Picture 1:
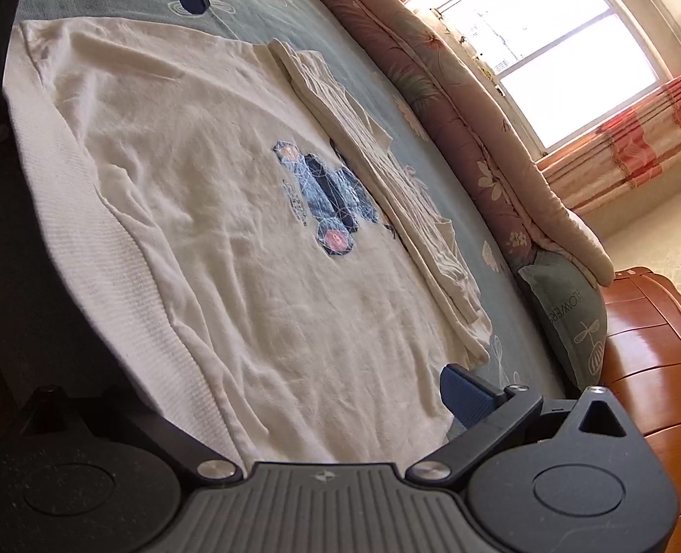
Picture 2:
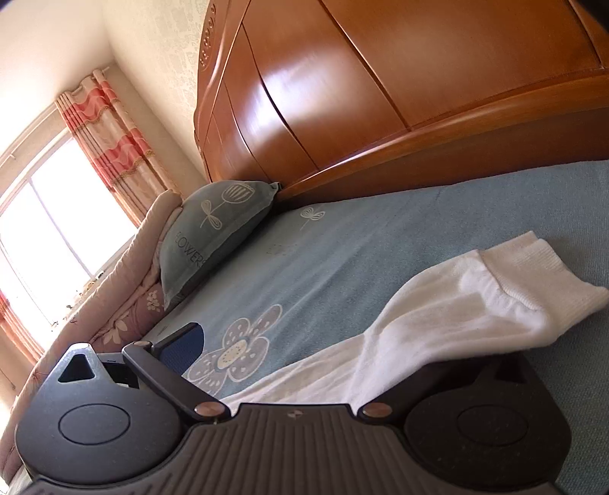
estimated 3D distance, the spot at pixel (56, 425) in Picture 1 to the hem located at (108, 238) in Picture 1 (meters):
0.062
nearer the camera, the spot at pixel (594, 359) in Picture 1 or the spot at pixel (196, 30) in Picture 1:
spot at pixel (196, 30) in Picture 1
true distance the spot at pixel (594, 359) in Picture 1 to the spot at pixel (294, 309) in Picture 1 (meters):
0.996
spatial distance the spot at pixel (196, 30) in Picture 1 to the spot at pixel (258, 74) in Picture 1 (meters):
0.082
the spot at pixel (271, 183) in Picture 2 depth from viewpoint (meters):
0.793
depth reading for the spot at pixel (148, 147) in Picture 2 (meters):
2.078
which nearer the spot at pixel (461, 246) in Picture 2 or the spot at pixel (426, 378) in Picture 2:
spot at pixel (426, 378) in Picture 2
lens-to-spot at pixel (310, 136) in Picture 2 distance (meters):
0.491
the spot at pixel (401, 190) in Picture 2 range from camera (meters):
0.376
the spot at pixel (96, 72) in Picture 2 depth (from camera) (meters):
1.763
